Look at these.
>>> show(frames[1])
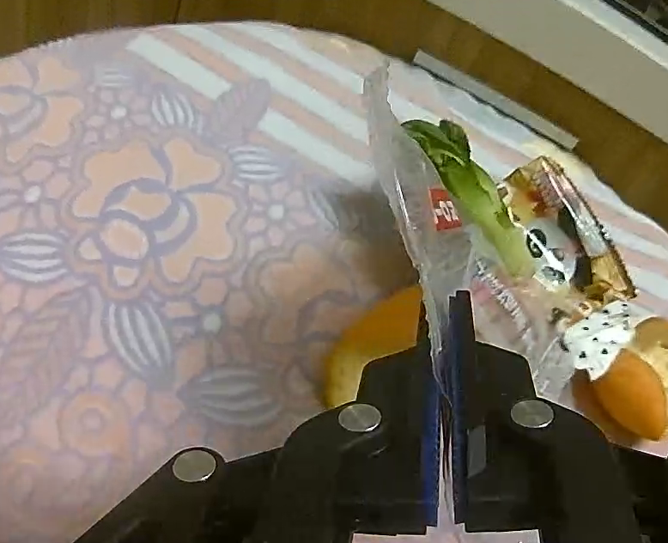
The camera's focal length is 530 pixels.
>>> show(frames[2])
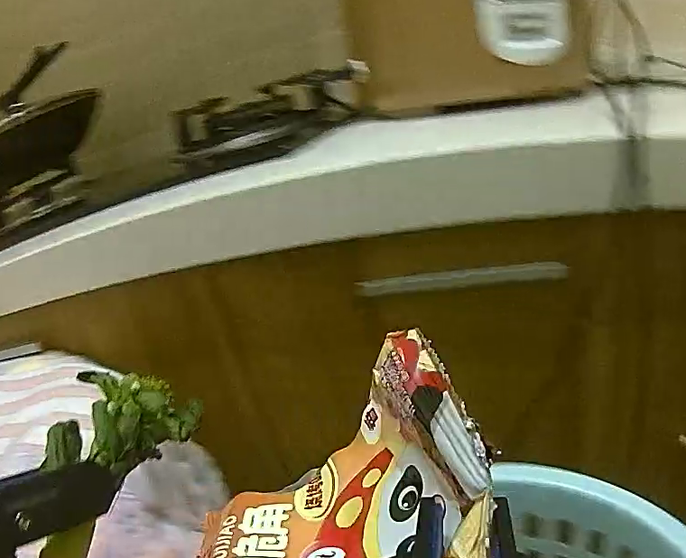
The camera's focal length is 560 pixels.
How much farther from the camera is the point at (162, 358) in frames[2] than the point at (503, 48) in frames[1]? 15.3 cm
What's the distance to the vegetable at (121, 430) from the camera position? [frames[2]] ~18.0 cm
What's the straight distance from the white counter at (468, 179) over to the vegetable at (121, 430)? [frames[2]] ~25.4 cm
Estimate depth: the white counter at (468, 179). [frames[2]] ~34.5 cm
